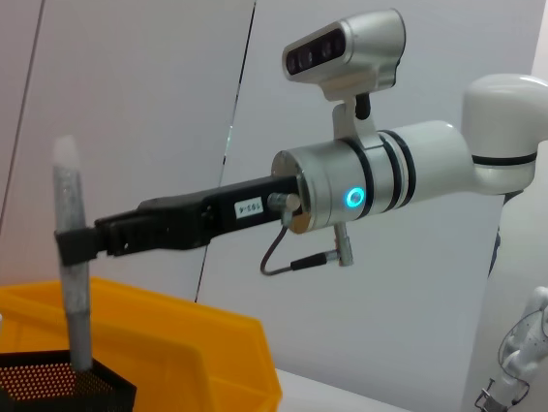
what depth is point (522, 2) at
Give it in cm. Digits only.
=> 79.8
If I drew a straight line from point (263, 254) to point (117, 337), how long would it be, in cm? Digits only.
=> 45.8
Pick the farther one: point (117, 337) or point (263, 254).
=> point (263, 254)
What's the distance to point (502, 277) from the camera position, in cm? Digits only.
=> 236.5
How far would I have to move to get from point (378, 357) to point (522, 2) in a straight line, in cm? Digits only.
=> 52.1
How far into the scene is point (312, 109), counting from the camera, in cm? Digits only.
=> 85.4
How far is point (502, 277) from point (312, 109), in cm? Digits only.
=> 178.9
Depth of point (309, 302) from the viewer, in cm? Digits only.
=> 85.1
